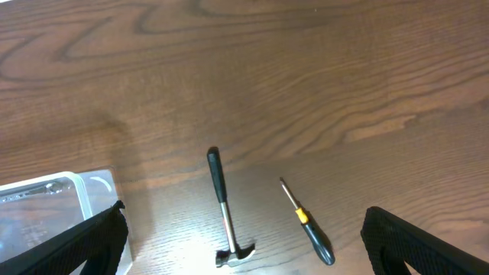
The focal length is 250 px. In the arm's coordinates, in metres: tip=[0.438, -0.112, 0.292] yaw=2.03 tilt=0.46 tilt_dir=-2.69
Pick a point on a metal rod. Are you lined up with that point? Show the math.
Metal rod: pixel (225, 209)
Going straight down, the gripper lands at: (242, 164)
Gap right in the picture ≈ -0.027 m
Gap up in the picture ≈ -0.073 m
Picture right, in the arm's axes = (cos(yaw), sin(yaw)) = (cos(2.03), sin(2.03)) = (-0.443, 0.896)
Picture up, in the arm's axes = (-sin(yaw), cos(yaw)) = (-0.896, -0.443)
Move = gap right × picture right + gap up × picture up = -0.027 × (-0.443, 0.896) + (-0.073) × (-0.896, -0.443) = (0.077, 0.008) m
New position = tip + move = (0.438, -0.112) + (0.077, 0.008) = (0.515, -0.104) m
Length of the move = √(0.077² + 0.008²) = 0.077 m
Lined up (within 0.02 m)? 0.077 ≥ 0.02, so no
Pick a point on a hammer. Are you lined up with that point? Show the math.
Hammer: pixel (231, 257)
Going straight down, the gripper lands at: (242, 164)
Gap right in the picture ≈ -0.016 m
Gap up in the picture ≈ -0.147 m
Picture right, in the arm's axes = (cos(yaw), sin(yaw)) = (cos(2.03), sin(2.03)) = (-0.443, 0.896)
Picture up, in the arm's axes = (-sin(yaw), cos(yaw)) = (-0.896, -0.443)
Move = gap right × picture right + gap up × picture up = -0.016 × (-0.443, 0.896) + (-0.147) × (-0.896, -0.443) = (0.139, 0.051) m
New position = tip + move = (0.438, -0.112) + (0.139, 0.051) = (0.577, -0.061) m
Length of the move = √(0.139² + 0.051²) = 0.148 m
Lined up (within 0.02 m)? 0.148 ≥ 0.02, so no
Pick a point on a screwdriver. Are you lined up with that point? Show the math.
Screwdriver: pixel (316, 235)
Going straight down, the gripper lands at: (242, 164)
Gap right in the picture ≈ 0.116 m
Gap up in the picture ≈ -0.110 m
Picture right, in the arm's axes = (cos(yaw), sin(yaw)) = (cos(2.03), sin(2.03)) = (-0.443, 0.896)
Picture up, in the arm's axes = (-sin(yaw), cos(yaw)) = (-0.896, -0.443)
Move = gap right × picture right + gap up × picture up = 0.116 × (-0.443, 0.896) + (-0.110) × (-0.896, -0.443) = (0.047, 0.153) m
New position = tip + move = (0.438, -0.112) + (0.047, 0.153) = (0.485, 0.041) m
Length of the move = √(0.047² + 0.153²) = 0.160 m
Lined up (within 0.02 m)? 0.160 ≥ 0.02, so no
